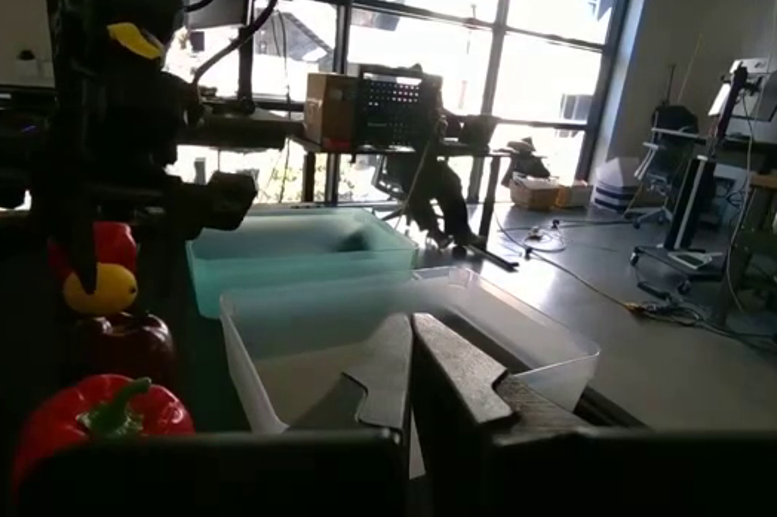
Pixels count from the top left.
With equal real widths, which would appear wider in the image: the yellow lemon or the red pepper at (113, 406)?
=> The red pepper.
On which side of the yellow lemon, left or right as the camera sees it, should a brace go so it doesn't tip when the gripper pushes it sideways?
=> Left.
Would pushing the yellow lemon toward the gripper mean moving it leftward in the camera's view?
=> No.
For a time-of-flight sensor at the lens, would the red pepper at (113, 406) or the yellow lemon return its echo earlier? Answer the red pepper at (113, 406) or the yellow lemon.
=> The red pepper.
